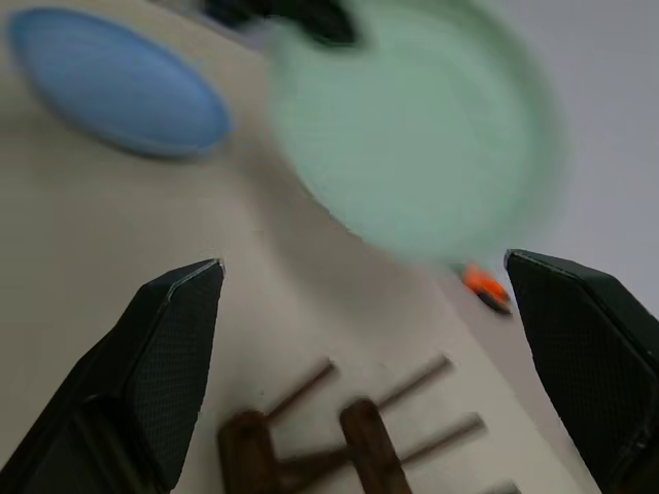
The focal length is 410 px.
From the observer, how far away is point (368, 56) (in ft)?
0.870

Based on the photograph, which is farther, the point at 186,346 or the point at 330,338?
the point at 330,338

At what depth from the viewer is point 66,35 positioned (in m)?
0.375

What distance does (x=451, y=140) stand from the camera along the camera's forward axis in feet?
0.867

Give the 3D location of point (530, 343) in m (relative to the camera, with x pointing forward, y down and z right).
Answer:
(0.092, 0.022, 0.047)

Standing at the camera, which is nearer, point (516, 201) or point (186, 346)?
point (186, 346)

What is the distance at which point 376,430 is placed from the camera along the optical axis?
0.281m

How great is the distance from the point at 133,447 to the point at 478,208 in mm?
235

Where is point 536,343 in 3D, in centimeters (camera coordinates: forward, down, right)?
(8.9, 2.1, 4.6)

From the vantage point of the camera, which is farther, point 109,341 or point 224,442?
point 224,442

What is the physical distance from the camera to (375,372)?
340mm

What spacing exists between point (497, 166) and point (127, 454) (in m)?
0.261

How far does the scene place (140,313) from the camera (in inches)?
2.69

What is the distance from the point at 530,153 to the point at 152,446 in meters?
0.276

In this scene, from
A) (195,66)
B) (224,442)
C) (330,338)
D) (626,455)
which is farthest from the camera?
(195,66)

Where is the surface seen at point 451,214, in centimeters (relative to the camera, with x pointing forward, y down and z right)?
(25.0, -2.0, 7.7)

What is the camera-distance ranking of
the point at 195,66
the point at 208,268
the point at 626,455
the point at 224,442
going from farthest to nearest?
1. the point at 195,66
2. the point at 224,442
3. the point at 208,268
4. the point at 626,455

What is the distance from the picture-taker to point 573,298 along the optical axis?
0.075 m

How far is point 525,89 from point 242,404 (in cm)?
27.6

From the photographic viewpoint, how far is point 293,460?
0.802ft

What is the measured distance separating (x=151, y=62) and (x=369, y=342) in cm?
37.1

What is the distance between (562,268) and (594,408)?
0.026 meters

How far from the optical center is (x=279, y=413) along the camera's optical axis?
0.249 metres
